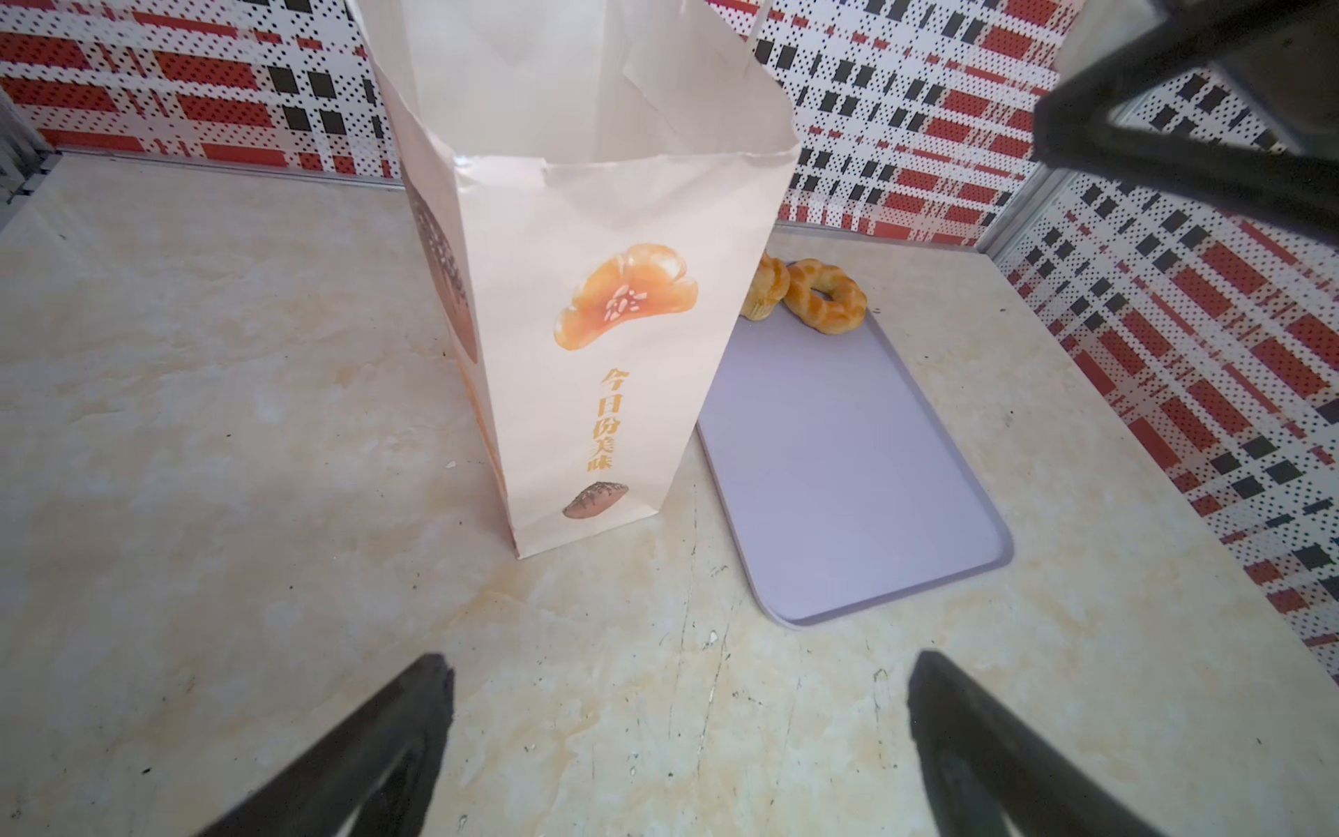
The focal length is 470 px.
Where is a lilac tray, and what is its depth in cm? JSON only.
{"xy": [862, 515], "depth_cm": 41.2}
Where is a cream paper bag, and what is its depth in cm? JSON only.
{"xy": [597, 141], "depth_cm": 33.0}
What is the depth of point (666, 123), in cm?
25.6
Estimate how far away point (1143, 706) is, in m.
0.38
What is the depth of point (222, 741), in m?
0.24
